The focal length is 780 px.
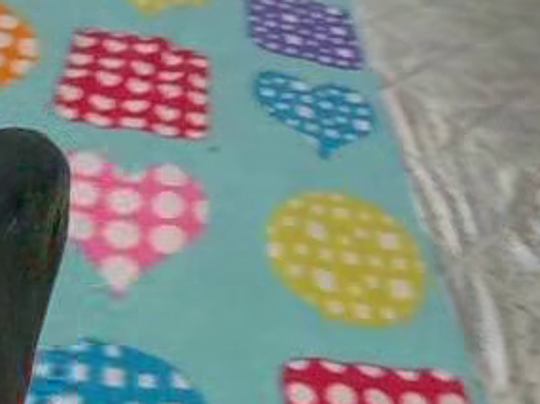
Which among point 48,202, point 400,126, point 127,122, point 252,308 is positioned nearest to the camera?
point 48,202

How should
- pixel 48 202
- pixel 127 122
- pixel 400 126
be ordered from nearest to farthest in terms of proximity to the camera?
pixel 48 202 < pixel 127 122 < pixel 400 126

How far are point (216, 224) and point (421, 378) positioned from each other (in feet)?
0.602

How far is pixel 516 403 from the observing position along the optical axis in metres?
0.563

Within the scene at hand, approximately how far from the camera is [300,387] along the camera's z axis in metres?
0.509

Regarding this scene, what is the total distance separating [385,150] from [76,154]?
0.961 ft

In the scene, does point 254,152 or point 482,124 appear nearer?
point 254,152

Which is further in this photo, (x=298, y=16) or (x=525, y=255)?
(x=298, y=16)

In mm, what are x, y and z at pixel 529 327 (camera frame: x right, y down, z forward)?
(206, 98, 622)

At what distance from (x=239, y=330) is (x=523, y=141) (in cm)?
44.9

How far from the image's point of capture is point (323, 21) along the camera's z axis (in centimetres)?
87.4

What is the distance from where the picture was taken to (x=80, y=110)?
631 mm

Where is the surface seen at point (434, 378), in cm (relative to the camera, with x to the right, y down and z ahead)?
(11.5, 12.1, 54.9)

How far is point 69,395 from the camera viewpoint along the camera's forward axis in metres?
0.454

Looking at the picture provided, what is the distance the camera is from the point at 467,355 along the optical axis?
1.887 feet

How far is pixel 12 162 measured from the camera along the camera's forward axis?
0.285 feet

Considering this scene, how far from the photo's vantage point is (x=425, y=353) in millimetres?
563

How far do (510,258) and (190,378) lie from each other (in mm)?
326

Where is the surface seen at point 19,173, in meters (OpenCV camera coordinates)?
(-0.028, -0.003, 0.085)

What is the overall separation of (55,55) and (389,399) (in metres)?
0.399

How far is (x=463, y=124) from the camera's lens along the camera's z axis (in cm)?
81.6

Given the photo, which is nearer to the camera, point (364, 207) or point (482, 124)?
point (364, 207)

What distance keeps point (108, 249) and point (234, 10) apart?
0.381m
